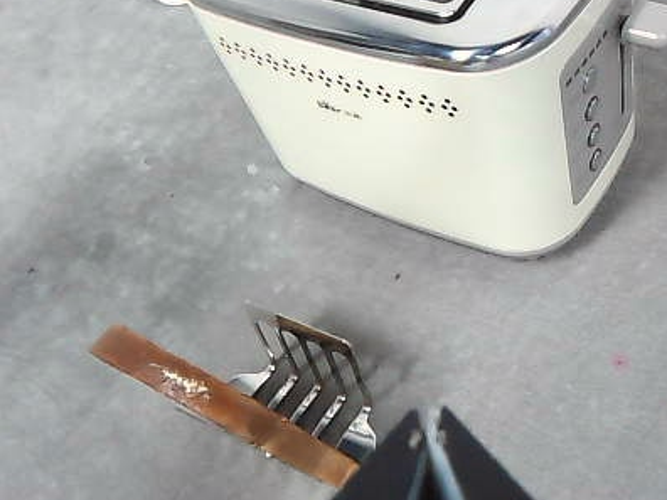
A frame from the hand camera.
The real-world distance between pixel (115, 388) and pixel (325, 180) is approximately 20 cm.
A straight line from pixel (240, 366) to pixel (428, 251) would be 15 cm long.
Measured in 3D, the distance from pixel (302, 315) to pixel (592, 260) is 19 cm.
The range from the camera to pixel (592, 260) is 47 cm.
